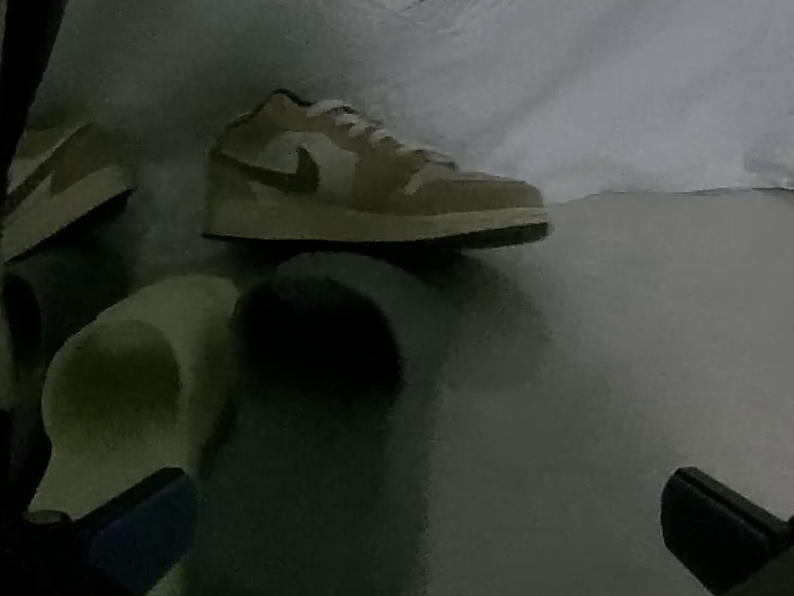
In a horizontally flipped copy of this photo, is the tan sneaker to the left or right of the green slipper at (x=127, y=366)?
[a] right
[b] left

b

Suppose a tracker confused the two and placed the green slipper at (x=127, y=366) at the tan sneaker's location. In the image, is its error toward the left or right?
[a] right
[b] left

a

